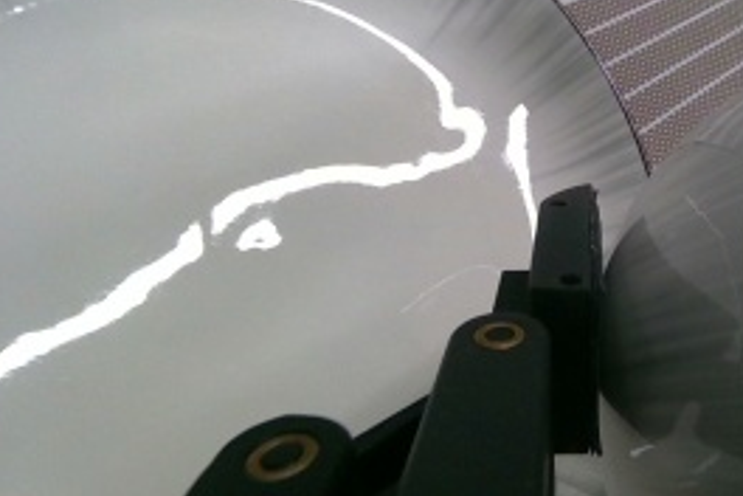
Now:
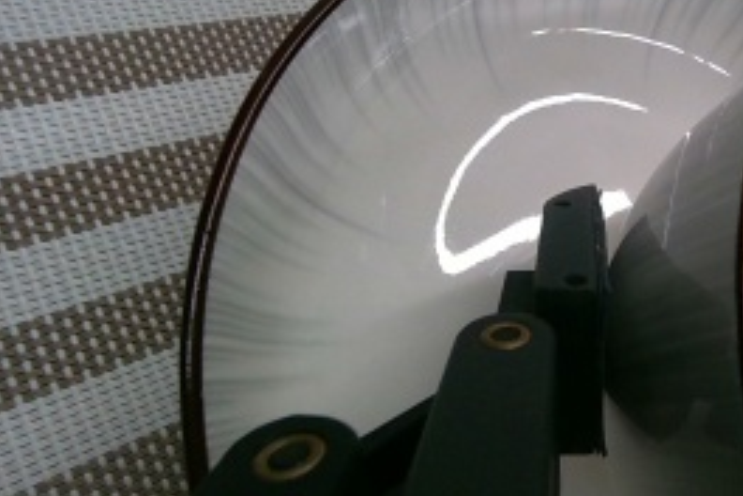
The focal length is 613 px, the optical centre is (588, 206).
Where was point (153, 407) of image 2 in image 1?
out of view
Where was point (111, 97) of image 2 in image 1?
out of view
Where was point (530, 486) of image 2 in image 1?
on the gripper
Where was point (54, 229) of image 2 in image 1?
out of view
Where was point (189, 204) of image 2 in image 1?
out of view
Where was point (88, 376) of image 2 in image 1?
out of view
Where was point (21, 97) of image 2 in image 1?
out of view
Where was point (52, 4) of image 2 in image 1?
out of view
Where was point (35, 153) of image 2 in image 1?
out of view
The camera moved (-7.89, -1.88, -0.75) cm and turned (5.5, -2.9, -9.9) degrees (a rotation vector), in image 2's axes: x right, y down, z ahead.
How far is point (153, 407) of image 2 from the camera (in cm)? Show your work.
Match in image 1: out of view, so can't triangulate
Estimated depth ≈ 9.5 cm
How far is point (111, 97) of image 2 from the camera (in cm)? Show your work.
Match in image 1: out of view, so can't triangulate
Estimated depth ≈ 10.5 cm
